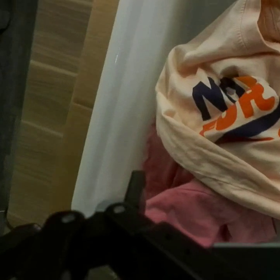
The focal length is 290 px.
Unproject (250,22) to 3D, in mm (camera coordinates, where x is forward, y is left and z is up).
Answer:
(250, -100, 106)

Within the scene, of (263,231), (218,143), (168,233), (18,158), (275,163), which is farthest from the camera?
(18,158)

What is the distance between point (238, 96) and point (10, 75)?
6.205 ft

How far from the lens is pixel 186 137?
272 millimetres

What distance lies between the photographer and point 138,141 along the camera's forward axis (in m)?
0.386

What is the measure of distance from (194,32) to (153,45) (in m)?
0.056

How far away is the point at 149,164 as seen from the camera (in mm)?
376

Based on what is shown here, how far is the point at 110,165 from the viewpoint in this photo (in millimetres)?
358

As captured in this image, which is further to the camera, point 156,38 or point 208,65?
point 156,38

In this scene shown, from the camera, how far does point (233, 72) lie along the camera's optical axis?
0.273 meters

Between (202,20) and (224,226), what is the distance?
0.243 metres

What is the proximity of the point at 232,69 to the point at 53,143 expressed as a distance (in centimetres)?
64.3

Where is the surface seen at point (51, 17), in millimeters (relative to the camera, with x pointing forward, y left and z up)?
(776, 229, 322)

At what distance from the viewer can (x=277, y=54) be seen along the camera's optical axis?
261mm

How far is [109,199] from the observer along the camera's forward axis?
380 millimetres

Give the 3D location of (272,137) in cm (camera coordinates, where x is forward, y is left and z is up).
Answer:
(24.0, -11.6, 0.3)

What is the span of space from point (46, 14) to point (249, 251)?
0.832m

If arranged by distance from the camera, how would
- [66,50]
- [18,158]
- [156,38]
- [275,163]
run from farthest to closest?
[18,158] → [66,50] → [156,38] → [275,163]

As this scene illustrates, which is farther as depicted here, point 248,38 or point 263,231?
point 263,231

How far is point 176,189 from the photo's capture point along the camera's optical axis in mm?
293

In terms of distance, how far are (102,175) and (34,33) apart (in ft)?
2.006

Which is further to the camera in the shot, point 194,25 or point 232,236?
point 194,25

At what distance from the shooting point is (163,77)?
1.064ft
